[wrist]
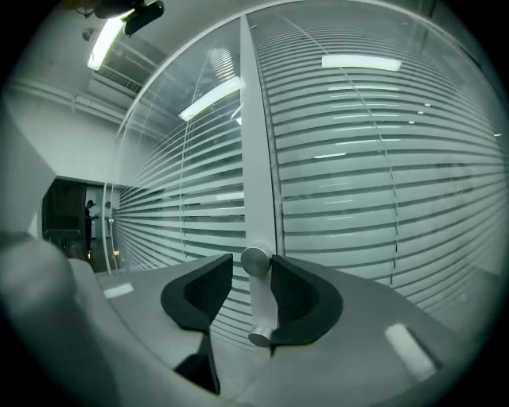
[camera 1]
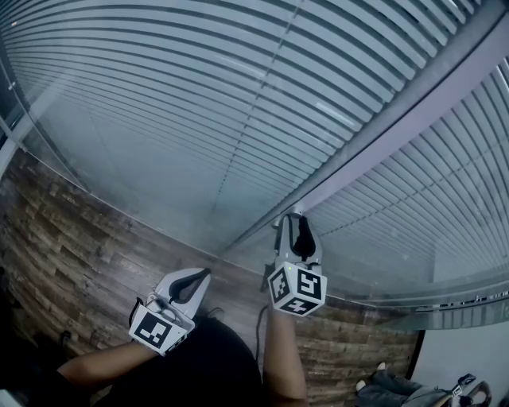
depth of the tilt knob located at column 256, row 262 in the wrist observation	10.6 cm
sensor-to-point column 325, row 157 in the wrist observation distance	11.7 cm
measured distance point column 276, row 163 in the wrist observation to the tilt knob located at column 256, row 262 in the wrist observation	11.1 cm
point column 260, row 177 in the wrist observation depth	12.3 cm
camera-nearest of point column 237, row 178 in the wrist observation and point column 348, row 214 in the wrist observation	point column 348, row 214 in the wrist observation
